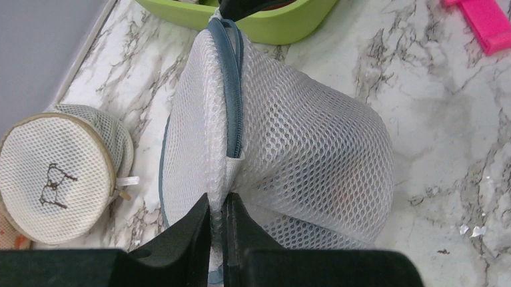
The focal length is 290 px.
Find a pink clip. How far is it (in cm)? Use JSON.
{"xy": [486, 18], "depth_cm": 28.4}
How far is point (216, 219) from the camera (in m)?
0.120
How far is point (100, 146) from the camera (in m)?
0.348
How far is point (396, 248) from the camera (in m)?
0.260
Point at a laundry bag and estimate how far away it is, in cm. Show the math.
Position in the image: (64, 151)
Edge pixels: (36, 115), (93, 224)
Span in pixels = √((93 − 36)² + (224 − 115)²) = 123 px
True span ≈ 14.8 cm
Distance = focal length × true span / span in pixels = 290 × 14.8 / 123 = 34.9 cm
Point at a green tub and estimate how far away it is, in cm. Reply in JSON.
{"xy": [280, 26], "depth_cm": 32.2}
